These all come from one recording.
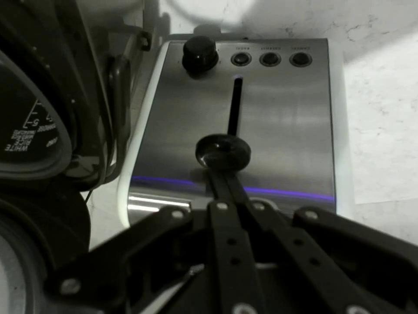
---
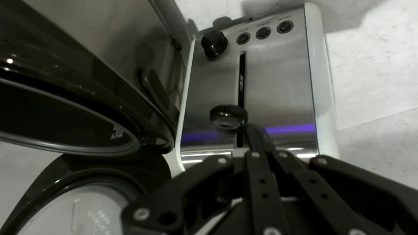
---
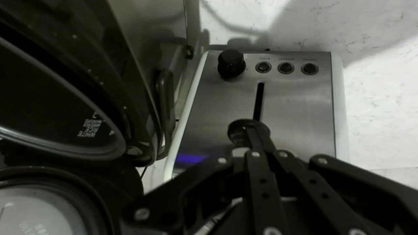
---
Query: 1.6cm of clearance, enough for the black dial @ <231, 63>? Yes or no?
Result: no
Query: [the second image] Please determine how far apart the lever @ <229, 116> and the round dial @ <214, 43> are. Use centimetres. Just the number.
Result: 10.7
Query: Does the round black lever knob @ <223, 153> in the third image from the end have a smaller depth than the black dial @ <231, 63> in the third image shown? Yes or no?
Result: yes
